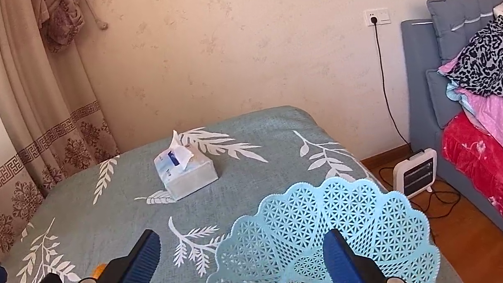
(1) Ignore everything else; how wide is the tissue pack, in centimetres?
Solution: Just about 8.8 cm.
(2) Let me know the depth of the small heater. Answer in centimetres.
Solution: 104.4 cm from the camera.
